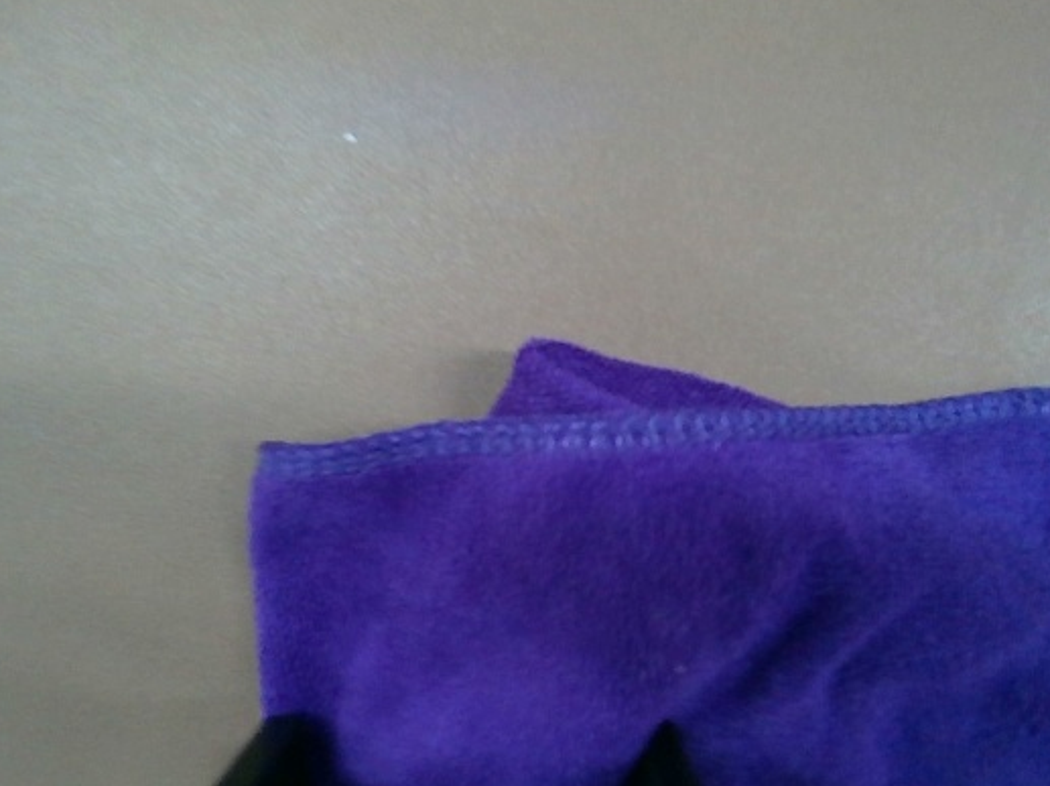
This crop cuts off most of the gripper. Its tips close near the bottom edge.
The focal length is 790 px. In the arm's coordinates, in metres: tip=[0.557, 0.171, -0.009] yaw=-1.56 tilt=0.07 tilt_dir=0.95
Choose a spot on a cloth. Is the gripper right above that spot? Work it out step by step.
Cloth: at (892, 612)
Where the gripper would land: (473, 754)
Error right in the picture ≈ 0.077 m
Error up in the picture ≈ 0.035 m
Picture right, in the arm's axes = (cos(yaw), sin(yaw)) = (cos(-1.56), sin(-1.56)) = (0.011, -1.000)
Picture up, in the arm's axes = (-sin(yaw), cos(yaw)) = (1.000, 0.011)
Move = error right × picture right + error up × picture up = 0.077 × (0.011, -1.000) + 0.035 × (1.000, 0.011) = (0.036, -0.077) m
Target = tip + move = (0.557, 0.171) + (0.036, -0.077) = (0.593, 0.094) m
Length of the move = √(0.036² + (-0.077)²) = 0.085 m
Lined up (within 0.02 m)? 0.085 ≥ 0.02, so no
